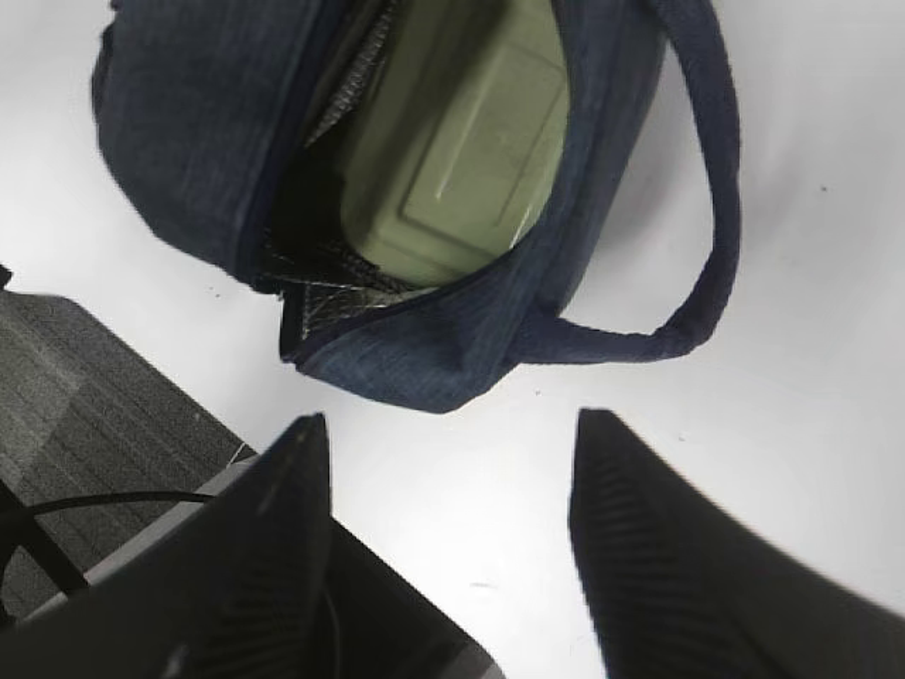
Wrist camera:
Forward distance along the tool axis, fingertips to the bag at (208, 85)?

Around 4.2 inches to go.

L/R offset to the bag at (208, 85) from the tips?

About 2.6 inches to the left.

Would you say the end effector should go up or down, in its camera view, to point directly at the bag at (208, 85)?

I'd say up.

